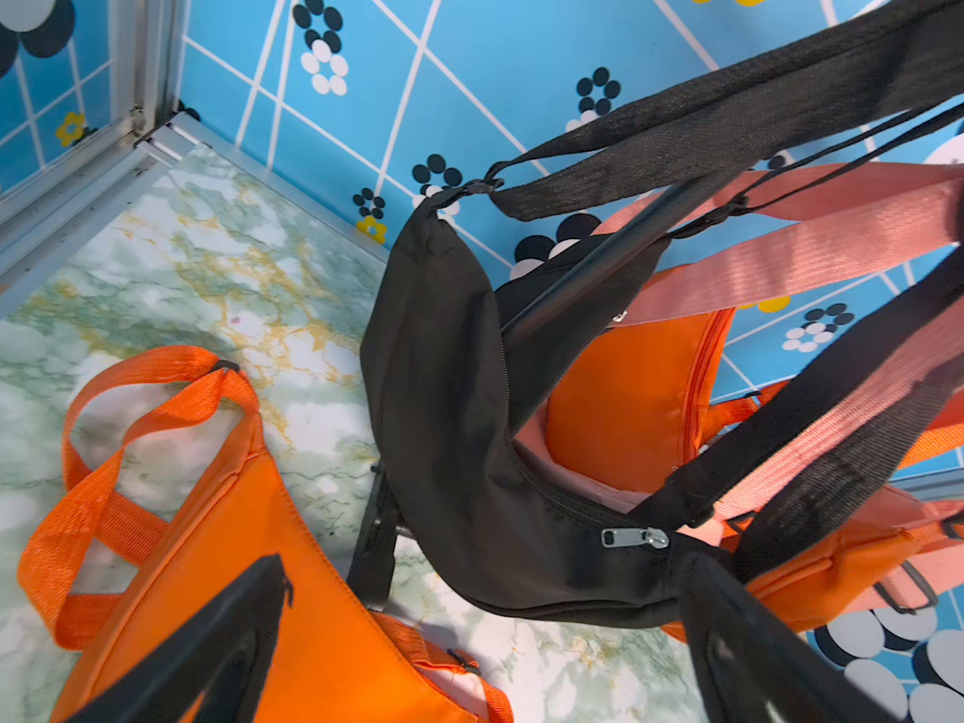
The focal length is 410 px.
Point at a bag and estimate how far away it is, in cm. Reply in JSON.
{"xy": [514, 462], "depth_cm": 27.1}
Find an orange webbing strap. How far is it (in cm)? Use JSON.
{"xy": [94, 513], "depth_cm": 24.1}
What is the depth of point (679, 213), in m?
0.195
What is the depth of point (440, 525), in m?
0.312
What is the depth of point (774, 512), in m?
0.204
